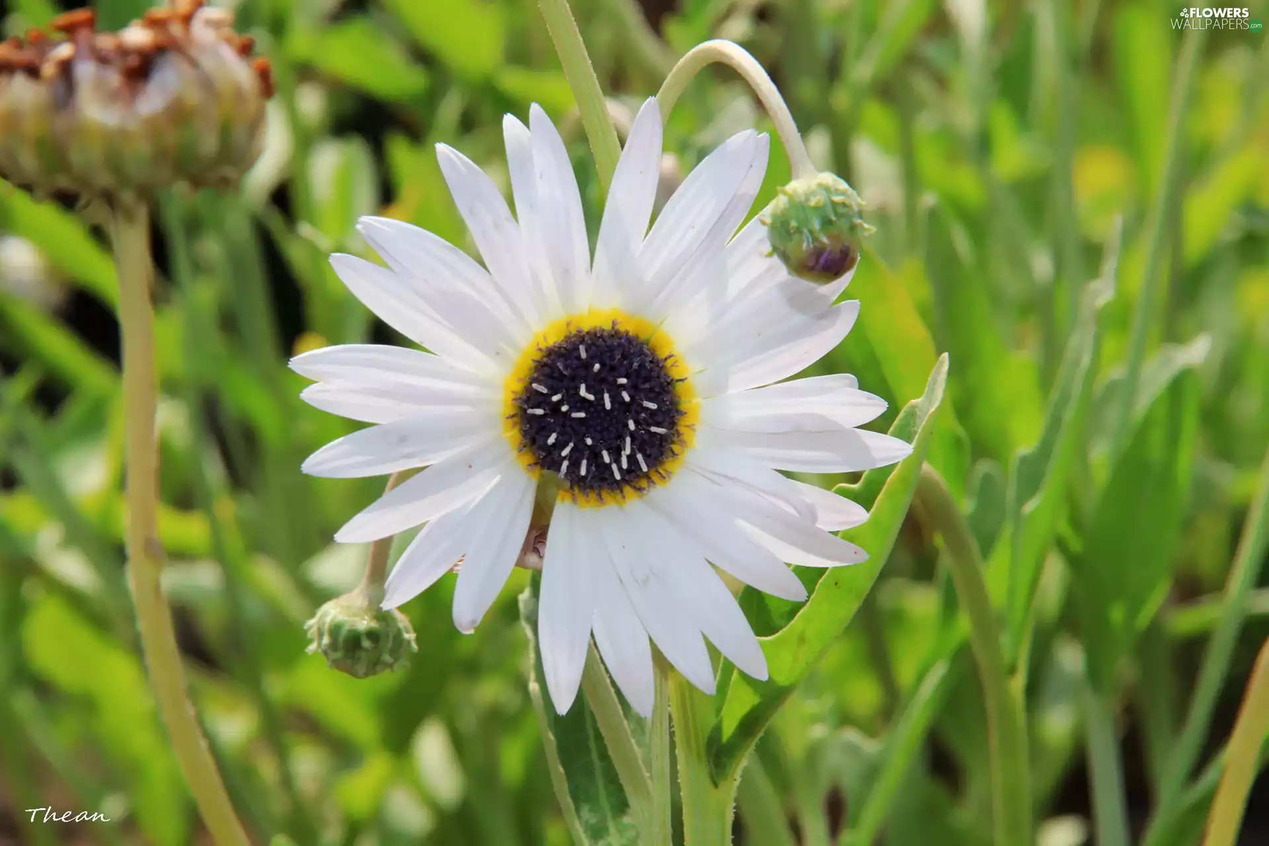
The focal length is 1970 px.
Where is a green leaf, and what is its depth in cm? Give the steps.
Position in the image: (831, 587)
Edge pixels: (717, 770), (946, 359)
Size in pixels = √((946 - 717)² + (770 - 359)²) = 470 px
Real size ≈ 5.6 cm
Distance from the camera = focal length · real size / size in pixels = 1970 · 5.6 / 470 = 23.5 cm
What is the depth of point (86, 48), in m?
0.244
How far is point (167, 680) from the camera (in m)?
0.251
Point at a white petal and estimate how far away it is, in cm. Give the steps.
Position in the image: (564, 607)
Edge pixels: (561, 713), (566, 502)
Size in pixels = √((566 - 561)² + (713 - 502)²) = 211 px
Real size ≈ 2.3 cm
Distance from the camera = focal length · real size / size in pixels = 1970 · 2.3 / 211 = 21.5 cm
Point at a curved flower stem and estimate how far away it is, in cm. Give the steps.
Position in the image: (754, 82)
Edge pixels: (684, 56), (817, 172)
Size in pixels = √((817 - 684)² + (172 - 56)²) = 176 px
Real size ≈ 2.0 cm
Distance from the camera = focal length · real size / size in pixels = 1970 · 2.0 / 176 = 22.4 cm
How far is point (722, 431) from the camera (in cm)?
23.3
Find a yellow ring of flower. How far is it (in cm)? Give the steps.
Position in the image: (652, 344)
Edge pixels: (510, 372), (698, 420)
Size in pixels = √((698 - 510)² + (420 - 372)²) = 194 px
Real size ≈ 2.3 cm
Distance from the camera = focal length · real size / size in pixels = 1970 · 2.3 / 194 = 23.4 cm
